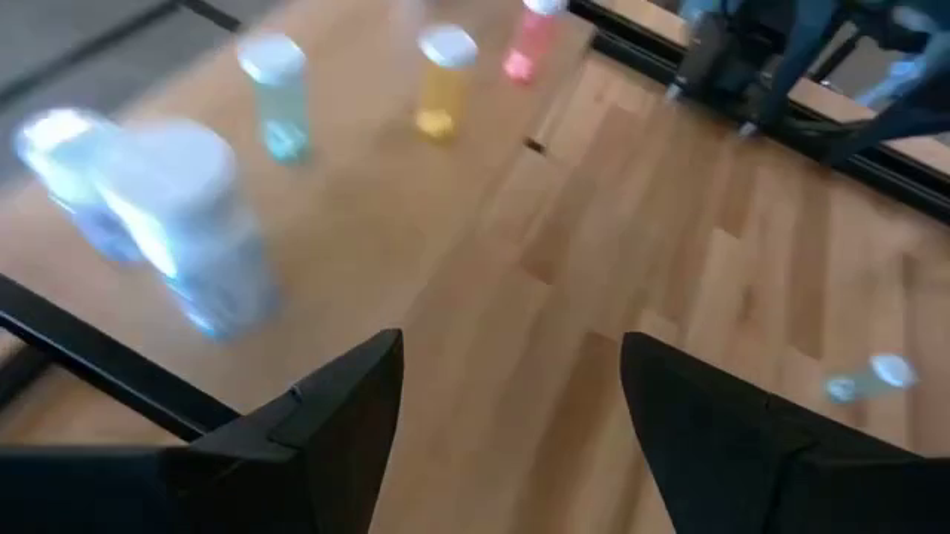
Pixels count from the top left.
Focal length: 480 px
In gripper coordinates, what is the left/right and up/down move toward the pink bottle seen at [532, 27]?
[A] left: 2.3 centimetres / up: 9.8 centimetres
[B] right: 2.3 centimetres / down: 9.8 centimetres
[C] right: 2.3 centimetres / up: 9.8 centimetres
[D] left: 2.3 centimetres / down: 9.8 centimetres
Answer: C
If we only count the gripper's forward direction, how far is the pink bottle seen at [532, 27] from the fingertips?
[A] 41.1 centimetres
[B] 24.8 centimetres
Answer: B
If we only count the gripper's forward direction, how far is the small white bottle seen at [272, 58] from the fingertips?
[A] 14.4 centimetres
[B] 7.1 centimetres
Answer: A
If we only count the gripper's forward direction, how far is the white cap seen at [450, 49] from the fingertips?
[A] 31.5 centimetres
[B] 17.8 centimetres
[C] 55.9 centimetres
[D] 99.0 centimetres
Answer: B
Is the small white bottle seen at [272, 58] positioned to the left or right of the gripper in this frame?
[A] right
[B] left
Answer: B
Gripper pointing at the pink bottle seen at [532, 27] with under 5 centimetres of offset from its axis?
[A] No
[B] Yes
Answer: A
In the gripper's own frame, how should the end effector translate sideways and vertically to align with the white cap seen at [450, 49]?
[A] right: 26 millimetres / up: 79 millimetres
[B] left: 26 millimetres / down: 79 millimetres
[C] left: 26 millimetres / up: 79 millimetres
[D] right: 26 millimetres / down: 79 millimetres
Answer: C
